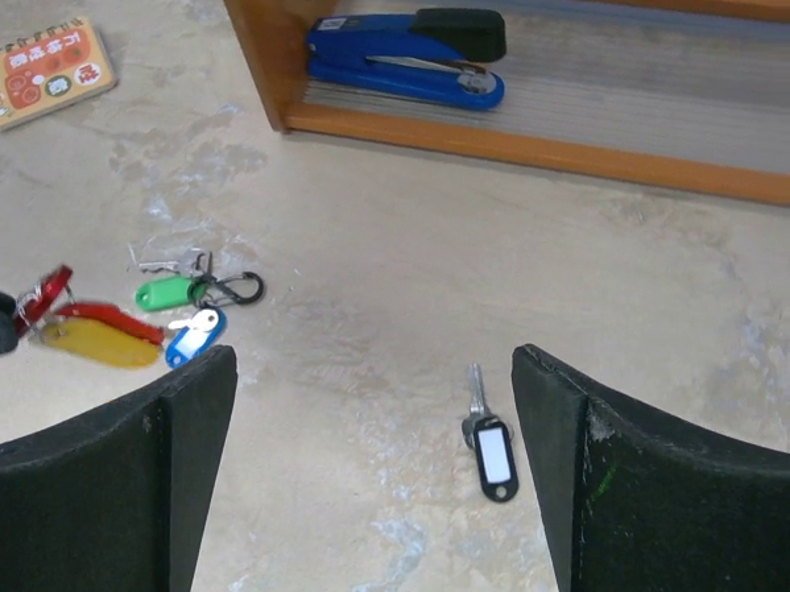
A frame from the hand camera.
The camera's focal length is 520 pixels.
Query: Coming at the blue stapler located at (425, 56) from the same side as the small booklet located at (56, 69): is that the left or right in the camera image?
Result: left
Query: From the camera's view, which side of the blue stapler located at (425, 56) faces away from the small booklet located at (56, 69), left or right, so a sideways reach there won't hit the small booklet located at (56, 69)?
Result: right
